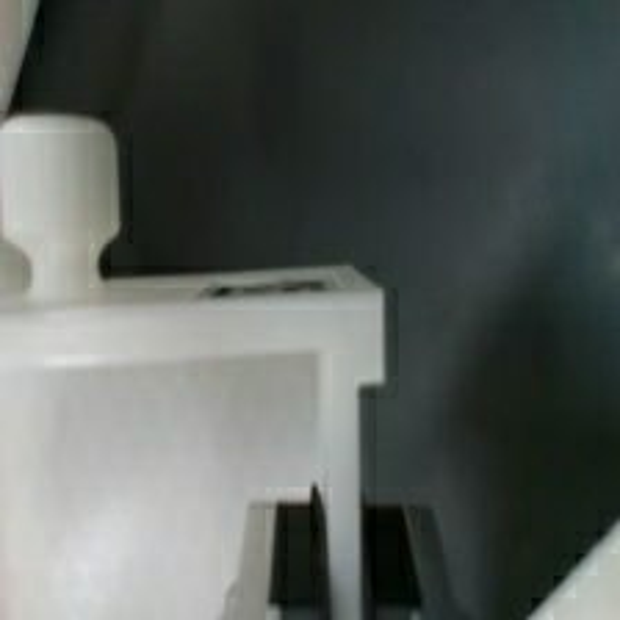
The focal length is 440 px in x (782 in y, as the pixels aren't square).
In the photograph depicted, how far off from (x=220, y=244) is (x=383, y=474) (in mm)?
88

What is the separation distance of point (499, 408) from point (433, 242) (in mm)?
50

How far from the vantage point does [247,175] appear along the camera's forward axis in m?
0.161

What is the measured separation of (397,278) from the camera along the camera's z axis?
167 millimetres

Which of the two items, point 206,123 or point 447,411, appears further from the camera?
point 447,411

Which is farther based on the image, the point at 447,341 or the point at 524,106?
the point at 447,341

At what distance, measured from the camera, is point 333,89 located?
0.152 metres

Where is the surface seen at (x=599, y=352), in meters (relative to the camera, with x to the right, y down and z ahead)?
(0.110, 0.010, 0.169)

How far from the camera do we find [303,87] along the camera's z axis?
0.498 ft

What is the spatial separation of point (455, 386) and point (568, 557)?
0.072 m

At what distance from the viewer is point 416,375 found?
0.580ft

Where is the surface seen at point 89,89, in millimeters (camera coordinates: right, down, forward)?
(-80, -43, 156)

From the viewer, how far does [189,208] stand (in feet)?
0.540

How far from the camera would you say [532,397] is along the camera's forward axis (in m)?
0.176

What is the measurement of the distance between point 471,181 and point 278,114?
0.070 meters

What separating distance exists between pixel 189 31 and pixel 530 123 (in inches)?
4.63

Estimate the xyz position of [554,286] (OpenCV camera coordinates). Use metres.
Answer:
(0.090, -0.004, 0.164)

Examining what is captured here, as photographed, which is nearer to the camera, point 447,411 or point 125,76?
point 125,76

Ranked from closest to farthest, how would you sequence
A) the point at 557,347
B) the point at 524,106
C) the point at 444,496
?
the point at 524,106 < the point at 557,347 < the point at 444,496

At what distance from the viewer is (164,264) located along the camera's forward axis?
171 mm

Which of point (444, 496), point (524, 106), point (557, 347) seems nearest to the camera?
point (524, 106)

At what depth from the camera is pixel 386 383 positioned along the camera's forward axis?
0.585 feet

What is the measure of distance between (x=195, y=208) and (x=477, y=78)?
0.104 meters
